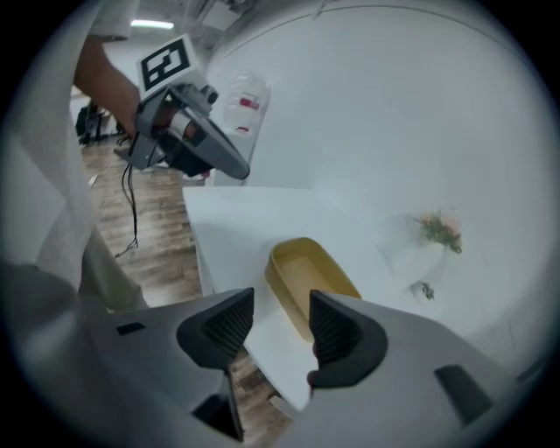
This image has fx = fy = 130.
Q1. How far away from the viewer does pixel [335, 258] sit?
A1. approx. 33.0 cm

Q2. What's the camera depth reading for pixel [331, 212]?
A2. approx. 55.7 cm

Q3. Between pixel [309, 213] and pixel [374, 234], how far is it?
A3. approx. 32.5 cm

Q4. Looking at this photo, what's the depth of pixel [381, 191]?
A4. approx. 46.7 cm

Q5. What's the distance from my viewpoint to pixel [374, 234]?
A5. approx. 51.1 cm

